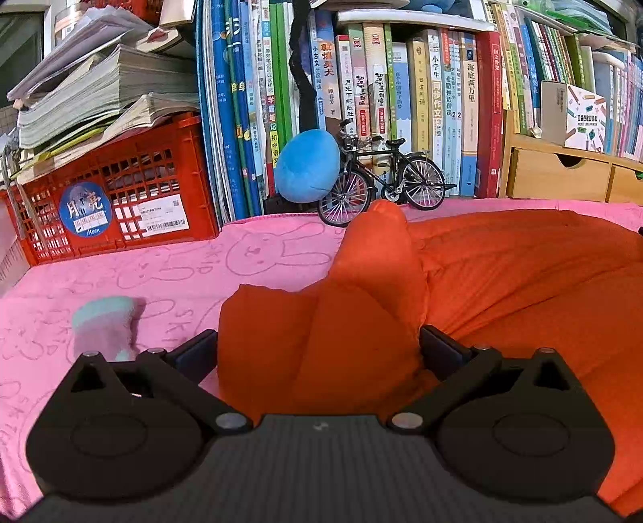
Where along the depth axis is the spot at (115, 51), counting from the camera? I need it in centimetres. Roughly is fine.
17 cm
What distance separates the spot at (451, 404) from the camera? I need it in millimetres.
65 mm
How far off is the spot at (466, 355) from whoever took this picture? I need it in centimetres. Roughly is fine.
9 cm
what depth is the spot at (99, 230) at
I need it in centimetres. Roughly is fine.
30 cm
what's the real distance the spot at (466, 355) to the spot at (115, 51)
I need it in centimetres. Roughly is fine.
33 cm
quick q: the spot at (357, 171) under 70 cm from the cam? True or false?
true
